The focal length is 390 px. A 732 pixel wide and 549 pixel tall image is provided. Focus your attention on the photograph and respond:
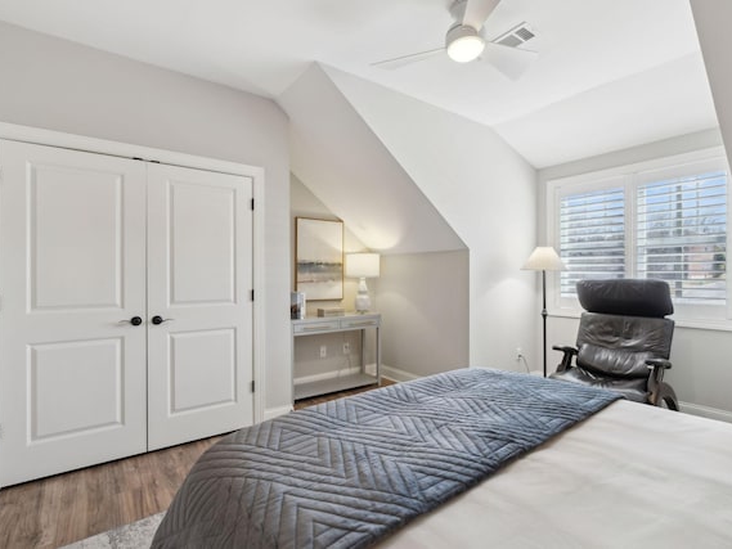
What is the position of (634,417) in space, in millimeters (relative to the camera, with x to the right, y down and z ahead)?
(1021, 543, 1530)

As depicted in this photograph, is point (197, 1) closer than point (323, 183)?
Yes

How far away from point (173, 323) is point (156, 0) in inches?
75.9

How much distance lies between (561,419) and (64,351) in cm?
268

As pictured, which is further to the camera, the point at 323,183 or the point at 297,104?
the point at 323,183

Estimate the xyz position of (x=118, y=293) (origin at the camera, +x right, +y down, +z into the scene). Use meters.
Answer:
(-1.60, 0.12, 2.51)

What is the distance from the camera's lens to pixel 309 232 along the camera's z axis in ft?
13.6

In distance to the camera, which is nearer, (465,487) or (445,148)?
(465,487)

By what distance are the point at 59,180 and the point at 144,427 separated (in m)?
1.66

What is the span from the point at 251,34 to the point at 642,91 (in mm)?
2848

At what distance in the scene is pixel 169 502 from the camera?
2080 mm

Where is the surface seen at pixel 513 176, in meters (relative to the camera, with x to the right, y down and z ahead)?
(1.52, -1.01, 4.12)

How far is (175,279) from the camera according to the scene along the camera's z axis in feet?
8.95

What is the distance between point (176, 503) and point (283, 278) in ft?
7.26

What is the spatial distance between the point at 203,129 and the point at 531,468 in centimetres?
289

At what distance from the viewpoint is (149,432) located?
2624 mm

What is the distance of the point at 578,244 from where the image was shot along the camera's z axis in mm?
4013

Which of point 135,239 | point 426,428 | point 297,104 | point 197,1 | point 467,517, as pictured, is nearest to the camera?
point 467,517

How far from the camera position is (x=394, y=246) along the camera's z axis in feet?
14.1

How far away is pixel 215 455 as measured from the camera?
1.22m

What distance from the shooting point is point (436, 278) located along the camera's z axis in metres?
3.96

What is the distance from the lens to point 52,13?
2.13 m

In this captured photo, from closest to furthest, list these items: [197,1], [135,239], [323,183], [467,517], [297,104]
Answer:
[467,517], [197,1], [135,239], [297,104], [323,183]
